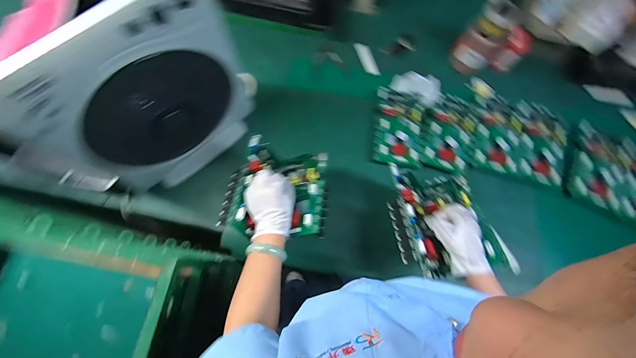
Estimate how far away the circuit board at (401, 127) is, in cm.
79.8
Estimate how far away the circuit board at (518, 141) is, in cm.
80.2
